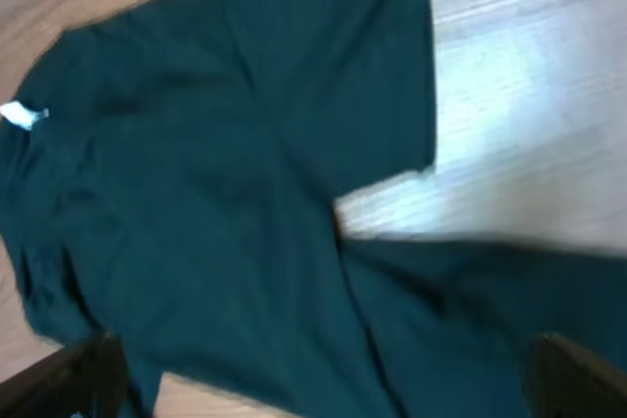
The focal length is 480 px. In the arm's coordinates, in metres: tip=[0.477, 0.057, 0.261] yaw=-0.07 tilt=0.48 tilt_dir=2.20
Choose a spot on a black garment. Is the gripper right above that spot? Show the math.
Black garment: pixel (236, 98)
Going straight down, the gripper lands at: (443, 205)
Offset right in the picture ≈ -0.165 m
Offset up in the picture ≈ 0.080 m
Picture right, in the arm's axes = (cos(yaw), sin(yaw)) = (cos(-0.07), sin(-0.07)) = (0.998, -0.070)
Picture up, in the arm's axes = (-sin(yaw), cos(yaw)) = (0.070, 0.998)
Move = offset right × picture right + offset up × picture up = -0.165 × (0.998, -0.070) + 0.080 × (0.070, 0.998) = (-0.159, 0.091) m
Target = tip + move = (0.477, 0.057) + (-0.159, 0.091) = (0.318, 0.148) m
Distance to move = √((-0.159)² + 0.091²) = 0.183 m
Lined up (within 0.02 m)? 0.183 ≥ 0.02, so no
